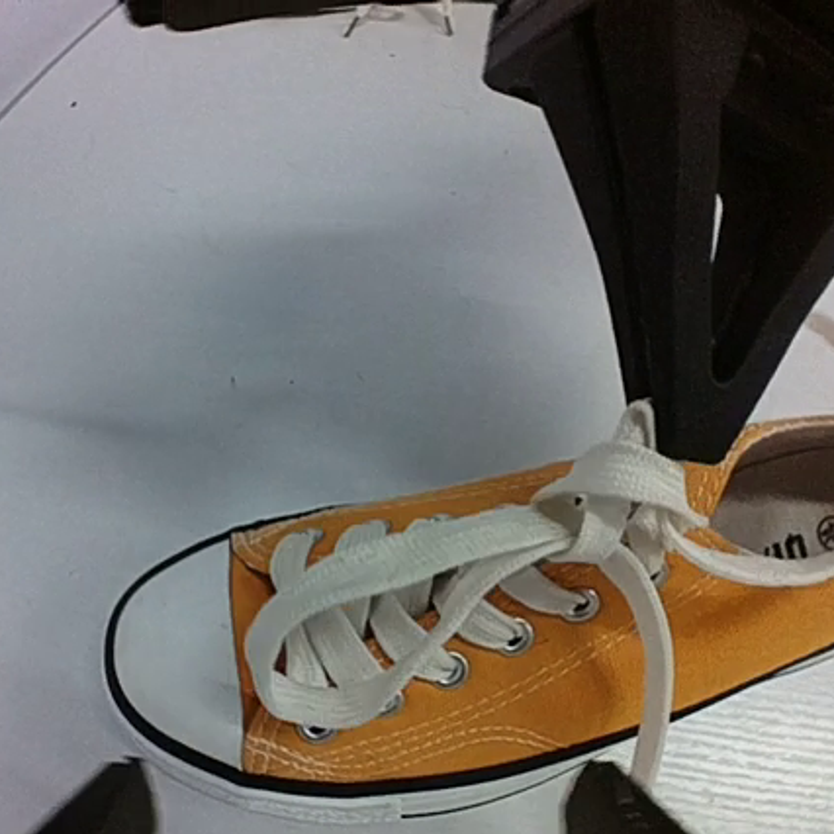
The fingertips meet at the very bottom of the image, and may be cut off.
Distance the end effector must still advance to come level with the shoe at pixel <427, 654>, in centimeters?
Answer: Around 4.8cm
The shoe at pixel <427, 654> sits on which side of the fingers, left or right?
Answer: Right
